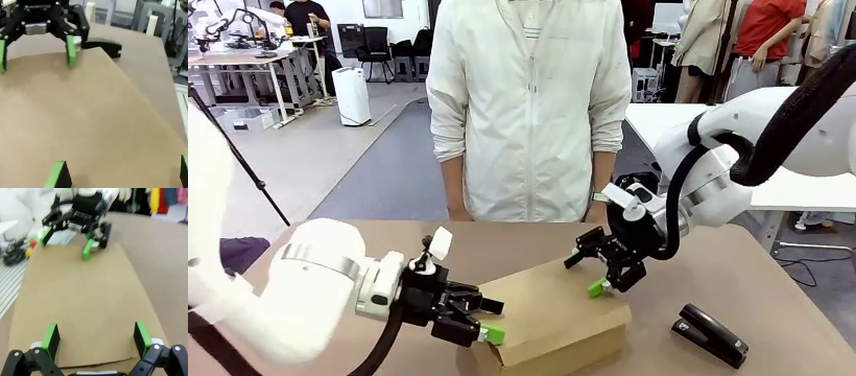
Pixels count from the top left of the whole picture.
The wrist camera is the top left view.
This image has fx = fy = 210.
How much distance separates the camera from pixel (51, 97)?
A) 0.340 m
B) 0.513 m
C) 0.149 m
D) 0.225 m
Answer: D
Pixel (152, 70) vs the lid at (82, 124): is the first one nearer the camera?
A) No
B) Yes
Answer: A
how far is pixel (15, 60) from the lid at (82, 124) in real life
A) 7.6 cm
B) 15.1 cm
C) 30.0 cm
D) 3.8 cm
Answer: B
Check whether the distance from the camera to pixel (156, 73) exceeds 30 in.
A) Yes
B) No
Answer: B
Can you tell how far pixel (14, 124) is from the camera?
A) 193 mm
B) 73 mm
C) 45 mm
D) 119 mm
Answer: A
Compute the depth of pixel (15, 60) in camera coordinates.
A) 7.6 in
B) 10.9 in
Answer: B
